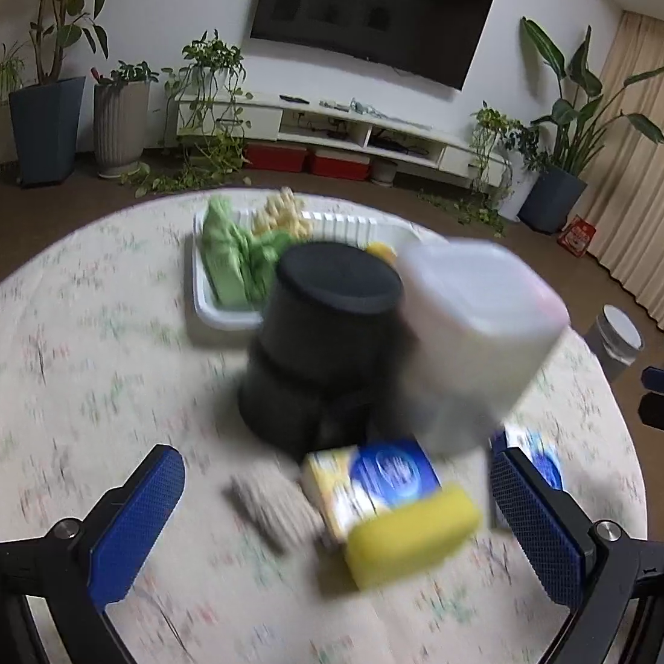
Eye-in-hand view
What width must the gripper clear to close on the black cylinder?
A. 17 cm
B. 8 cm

B

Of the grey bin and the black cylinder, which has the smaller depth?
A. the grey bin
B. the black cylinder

B

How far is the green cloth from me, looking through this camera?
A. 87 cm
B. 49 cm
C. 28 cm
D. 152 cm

C

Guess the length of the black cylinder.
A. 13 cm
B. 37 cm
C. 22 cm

A

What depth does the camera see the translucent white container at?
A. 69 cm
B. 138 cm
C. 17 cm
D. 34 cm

C

